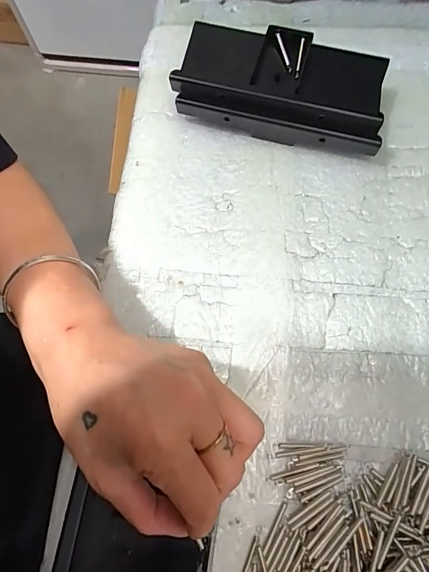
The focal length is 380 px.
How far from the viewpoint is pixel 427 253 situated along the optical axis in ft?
0.942

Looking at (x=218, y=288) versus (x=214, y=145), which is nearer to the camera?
(x=218, y=288)

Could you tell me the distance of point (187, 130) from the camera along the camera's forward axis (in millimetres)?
330

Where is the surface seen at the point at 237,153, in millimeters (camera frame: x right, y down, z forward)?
(20, -113, 322)

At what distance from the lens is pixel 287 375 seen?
258 millimetres

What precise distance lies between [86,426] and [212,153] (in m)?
0.238

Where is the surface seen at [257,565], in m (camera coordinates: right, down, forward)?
(0.025, 0.164, 0.221)

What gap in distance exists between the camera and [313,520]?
22.4cm

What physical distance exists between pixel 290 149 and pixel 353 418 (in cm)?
21.9

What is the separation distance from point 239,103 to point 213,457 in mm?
254

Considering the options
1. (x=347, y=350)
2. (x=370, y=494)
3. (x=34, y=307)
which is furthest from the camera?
(x=347, y=350)

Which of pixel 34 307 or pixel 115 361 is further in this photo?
pixel 34 307

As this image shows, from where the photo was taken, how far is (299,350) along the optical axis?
26.4 centimetres

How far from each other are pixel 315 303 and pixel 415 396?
0.294 feet

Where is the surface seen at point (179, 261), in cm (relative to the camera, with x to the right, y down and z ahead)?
(-2.7, -1.9, 28.8)

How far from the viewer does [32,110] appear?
1.279 meters

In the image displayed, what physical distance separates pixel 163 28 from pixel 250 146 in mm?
160

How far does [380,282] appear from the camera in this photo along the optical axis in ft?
0.915

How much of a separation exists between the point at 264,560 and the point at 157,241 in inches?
8.73

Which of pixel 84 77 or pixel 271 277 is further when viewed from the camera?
pixel 84 77

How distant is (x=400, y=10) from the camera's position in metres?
0.386

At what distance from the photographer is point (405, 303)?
275mm

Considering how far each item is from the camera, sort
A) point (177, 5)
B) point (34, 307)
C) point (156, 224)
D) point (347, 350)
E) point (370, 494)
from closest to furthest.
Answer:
1. point (34, 307)
2. point (370, 494)
3. point (347, 350)
4. point (156, 224)
5. point (177, 5)
